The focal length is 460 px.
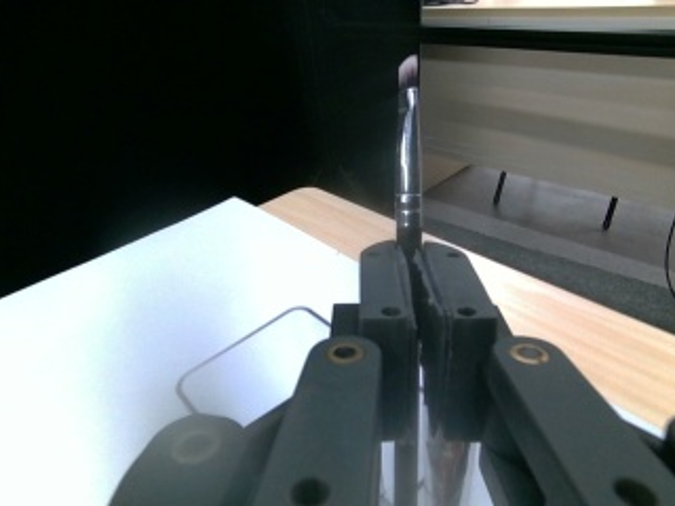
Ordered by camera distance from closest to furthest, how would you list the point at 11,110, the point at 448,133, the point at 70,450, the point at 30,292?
the point at 70,450
the point at 30,292
the point at 11,110
the point at 448,133

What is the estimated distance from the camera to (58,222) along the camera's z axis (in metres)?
0.700

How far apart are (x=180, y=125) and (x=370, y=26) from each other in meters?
0.490

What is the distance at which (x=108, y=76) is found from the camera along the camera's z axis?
67.9 centimetres

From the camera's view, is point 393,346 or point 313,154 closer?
point 393,346

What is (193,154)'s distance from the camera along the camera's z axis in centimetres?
80.8

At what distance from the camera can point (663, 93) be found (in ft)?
3.397

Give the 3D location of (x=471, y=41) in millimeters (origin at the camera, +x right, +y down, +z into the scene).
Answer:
(290, -458, 966)

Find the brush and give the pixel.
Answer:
(408, 159)

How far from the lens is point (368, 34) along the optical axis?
3.276 feet

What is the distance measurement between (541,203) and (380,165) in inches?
35.22

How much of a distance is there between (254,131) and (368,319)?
33.41 inches

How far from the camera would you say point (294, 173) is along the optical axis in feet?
3.190

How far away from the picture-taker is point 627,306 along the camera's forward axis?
1.218 m

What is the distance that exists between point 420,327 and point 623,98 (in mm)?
1299

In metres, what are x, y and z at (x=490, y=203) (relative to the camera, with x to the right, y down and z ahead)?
(0.616, -0.199, 1.800)

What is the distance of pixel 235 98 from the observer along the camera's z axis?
0.825 meters

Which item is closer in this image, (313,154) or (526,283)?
(526,283)
